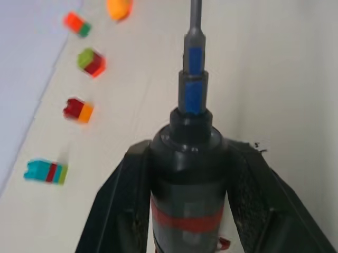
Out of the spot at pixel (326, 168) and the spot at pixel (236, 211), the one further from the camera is the spot at pixel (326, 168).
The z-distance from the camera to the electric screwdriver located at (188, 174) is 7.5 cm.
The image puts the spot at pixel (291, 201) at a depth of 6.2 cm.
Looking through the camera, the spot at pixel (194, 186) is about 7.6 cm away.
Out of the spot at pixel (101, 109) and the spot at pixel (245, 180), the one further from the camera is the spot at pixel (101, 109).
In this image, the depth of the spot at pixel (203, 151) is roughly 7.5 cm.
